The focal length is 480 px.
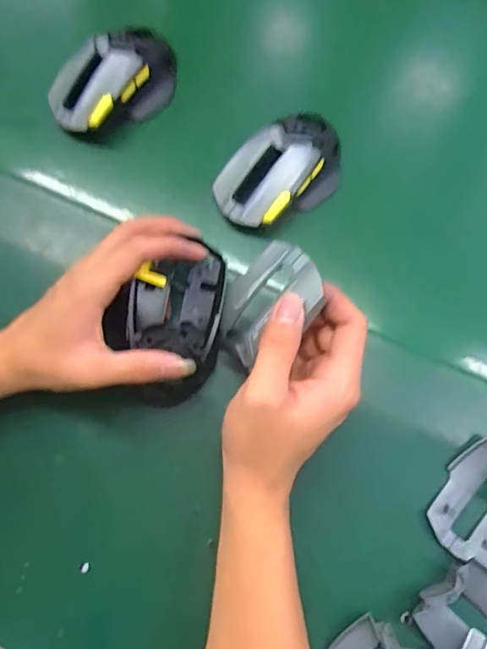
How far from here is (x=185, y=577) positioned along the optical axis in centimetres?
32.5

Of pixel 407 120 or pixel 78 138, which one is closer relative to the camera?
pixel 78 138

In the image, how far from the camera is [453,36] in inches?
35.98

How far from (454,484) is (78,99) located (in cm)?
40.8

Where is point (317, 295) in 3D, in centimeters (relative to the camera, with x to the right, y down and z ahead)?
(4.3, -1.7, 27.6)

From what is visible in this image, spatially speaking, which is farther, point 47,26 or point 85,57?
point 47,26

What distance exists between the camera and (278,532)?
0.912ft

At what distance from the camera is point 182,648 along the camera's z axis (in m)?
0.312

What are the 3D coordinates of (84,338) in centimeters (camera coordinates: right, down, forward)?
(-9.9, 0.9, 29.8)

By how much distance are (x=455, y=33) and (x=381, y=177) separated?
0.483 metres

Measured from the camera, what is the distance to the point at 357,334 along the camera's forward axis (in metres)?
0.276

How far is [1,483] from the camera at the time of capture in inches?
13.19

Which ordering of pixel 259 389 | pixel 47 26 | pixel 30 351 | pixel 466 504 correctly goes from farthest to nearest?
1. pixel 47 26
2. pixel 466 504
3. pixel 30 351
4. pixel 259 389

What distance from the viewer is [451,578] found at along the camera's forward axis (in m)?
0.304

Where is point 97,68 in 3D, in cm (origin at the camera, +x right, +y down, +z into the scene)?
(-11.5, -20.2, 37.6)

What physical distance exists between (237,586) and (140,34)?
438 millimetres

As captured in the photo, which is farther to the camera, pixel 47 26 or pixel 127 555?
pixel 47 26

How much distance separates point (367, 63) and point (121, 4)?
1.880 ft

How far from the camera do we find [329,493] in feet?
1.085

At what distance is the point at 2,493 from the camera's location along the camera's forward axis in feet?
1.099

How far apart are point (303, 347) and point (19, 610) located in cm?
26.0

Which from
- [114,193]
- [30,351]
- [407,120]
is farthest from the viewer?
[407,120]

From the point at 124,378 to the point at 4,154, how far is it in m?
0.262
